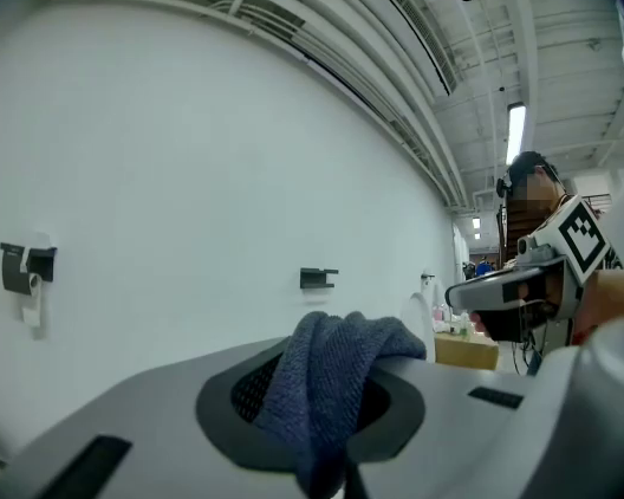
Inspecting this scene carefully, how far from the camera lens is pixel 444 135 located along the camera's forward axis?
76.80 inches

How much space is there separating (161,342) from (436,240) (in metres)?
3.44

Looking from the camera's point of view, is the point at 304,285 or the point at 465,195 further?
the point at 465,195

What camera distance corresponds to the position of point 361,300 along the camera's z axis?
1124mm

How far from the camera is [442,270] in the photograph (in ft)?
9.36

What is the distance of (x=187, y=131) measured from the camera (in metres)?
0.54

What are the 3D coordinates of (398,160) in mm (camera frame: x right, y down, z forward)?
(1024, -1049, 1870)

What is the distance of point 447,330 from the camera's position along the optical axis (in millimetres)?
1130

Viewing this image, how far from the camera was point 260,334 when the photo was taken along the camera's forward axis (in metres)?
0.68

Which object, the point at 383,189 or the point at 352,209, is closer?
the point at 352,209

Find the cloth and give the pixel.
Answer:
(326, 373)

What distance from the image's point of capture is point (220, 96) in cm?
61.9

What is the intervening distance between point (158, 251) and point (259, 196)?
44.4 cm

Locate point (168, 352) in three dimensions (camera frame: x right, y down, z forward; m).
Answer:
(-0.484, 0.352, 0.448)

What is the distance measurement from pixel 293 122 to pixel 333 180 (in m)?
0.41

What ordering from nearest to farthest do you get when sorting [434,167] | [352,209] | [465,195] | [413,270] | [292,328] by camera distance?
1. [292,328]
2. [352,209]
3. [413,270]
4. [434,167]
5. [465,195]

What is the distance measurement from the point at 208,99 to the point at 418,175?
2755mm

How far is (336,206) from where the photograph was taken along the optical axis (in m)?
1.05
